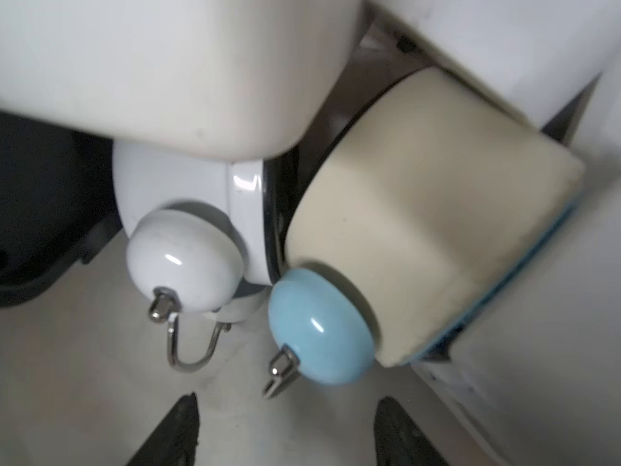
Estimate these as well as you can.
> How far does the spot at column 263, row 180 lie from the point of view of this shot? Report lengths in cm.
Maybe 8.3 cm.
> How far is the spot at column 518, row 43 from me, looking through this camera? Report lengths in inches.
Roughly 2.7 in.
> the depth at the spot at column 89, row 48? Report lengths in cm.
Its depth is about 4.1 cm.
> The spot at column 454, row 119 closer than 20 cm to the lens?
Yes
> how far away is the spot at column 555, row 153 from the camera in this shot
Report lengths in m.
About 0.080 m.
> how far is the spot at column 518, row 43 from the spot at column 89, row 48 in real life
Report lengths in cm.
approx 7.9 cm
